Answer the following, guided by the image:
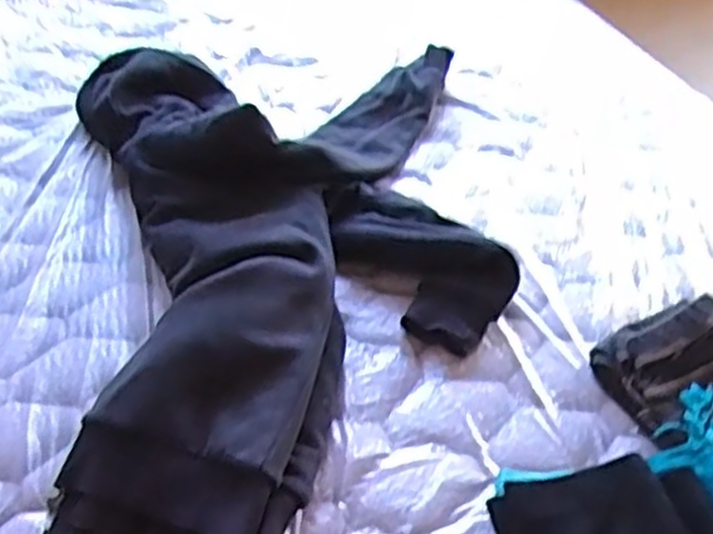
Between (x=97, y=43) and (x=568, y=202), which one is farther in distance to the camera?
(x=97, y=43)

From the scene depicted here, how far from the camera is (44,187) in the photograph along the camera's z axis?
44.01 inches

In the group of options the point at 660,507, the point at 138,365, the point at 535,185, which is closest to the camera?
the point at 660,507

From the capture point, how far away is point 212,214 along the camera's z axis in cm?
100.8

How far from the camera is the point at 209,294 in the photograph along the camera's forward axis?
0.817 metres

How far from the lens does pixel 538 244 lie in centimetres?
102.9

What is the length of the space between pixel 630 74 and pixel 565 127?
0.193 metres

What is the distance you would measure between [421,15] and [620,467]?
0.994 m

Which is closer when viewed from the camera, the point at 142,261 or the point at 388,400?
the point at 388,400

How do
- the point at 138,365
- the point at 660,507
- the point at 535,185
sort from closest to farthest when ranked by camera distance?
the point at 660,507 → the point at 138,365 → the point at 535,185

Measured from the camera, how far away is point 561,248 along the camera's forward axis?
1026 millimetres

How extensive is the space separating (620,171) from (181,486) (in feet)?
2.467

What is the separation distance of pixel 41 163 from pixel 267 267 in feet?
1.703

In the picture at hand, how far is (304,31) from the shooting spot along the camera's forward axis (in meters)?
1.432

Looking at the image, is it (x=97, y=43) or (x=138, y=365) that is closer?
(x=138, y=365)

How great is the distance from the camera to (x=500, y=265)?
3.057ft

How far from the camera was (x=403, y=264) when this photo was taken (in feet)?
3.183

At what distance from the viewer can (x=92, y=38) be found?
1436 millimetres

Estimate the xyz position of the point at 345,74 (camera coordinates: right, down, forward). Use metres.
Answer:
(-0.020, -0.329, 1.346)

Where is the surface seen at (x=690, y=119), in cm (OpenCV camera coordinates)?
(50.6, -22.3, 120.6)

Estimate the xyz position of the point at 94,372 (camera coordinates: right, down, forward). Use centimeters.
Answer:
(-29.6, 11.9, 88.0)

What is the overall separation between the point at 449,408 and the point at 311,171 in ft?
1.250

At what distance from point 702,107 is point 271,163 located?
697 millimetres
